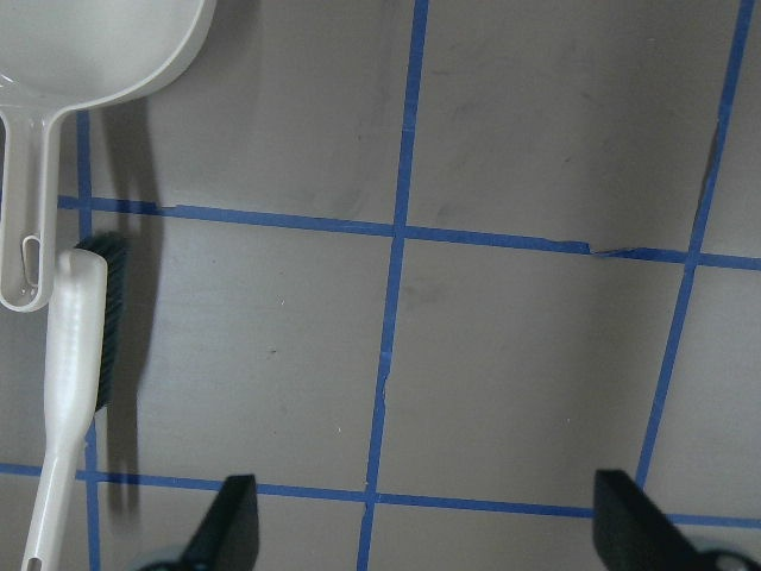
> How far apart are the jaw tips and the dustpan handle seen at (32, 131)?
The distance separating the dustpan handle seen at (32, 131) from the fingertips is 33.7 centimeters.
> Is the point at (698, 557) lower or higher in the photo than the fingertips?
The point at (698, 557) is lower in the photo.
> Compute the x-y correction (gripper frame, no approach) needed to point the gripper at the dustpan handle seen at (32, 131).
In the tool frame, pointing the fingers straight at the dustpan handle seen at (32, 131) calls for a shift of 23.5 centimeters to the left and 13.6 centimeters up.
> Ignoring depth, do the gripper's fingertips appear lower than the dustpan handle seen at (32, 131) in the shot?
Yes.
